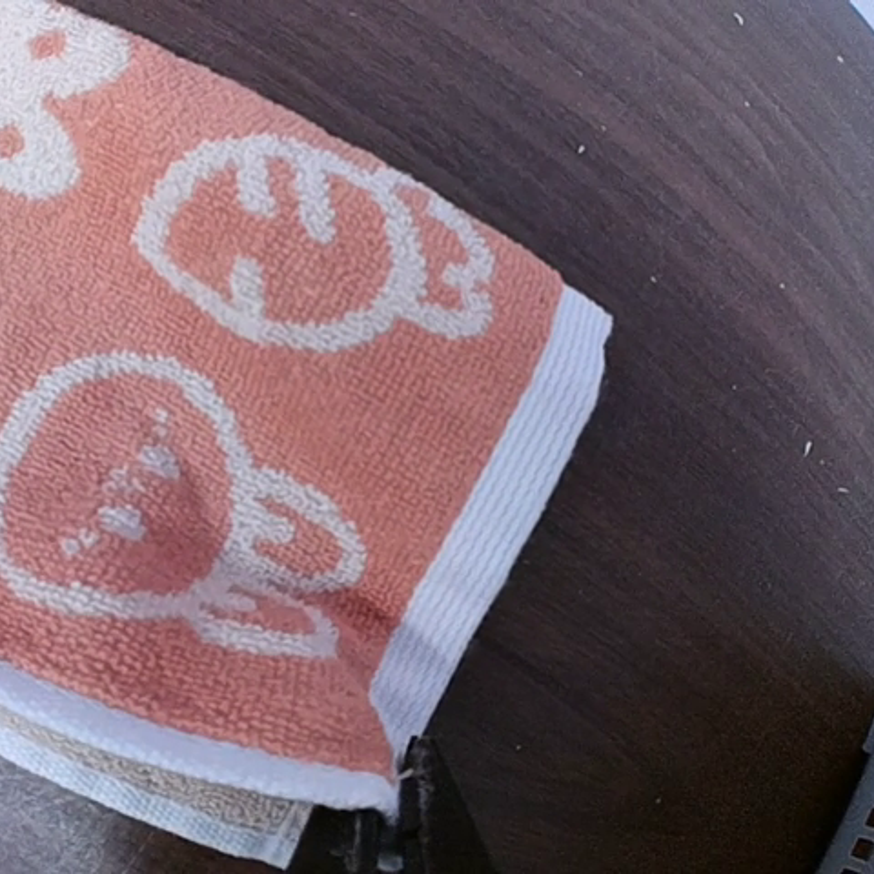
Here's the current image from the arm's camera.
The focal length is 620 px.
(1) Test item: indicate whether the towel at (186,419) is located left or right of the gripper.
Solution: Left.
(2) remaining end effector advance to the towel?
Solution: 3 cm.
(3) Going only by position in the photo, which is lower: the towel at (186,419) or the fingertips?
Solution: The fingertips.
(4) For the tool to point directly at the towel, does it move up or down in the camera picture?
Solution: Up.
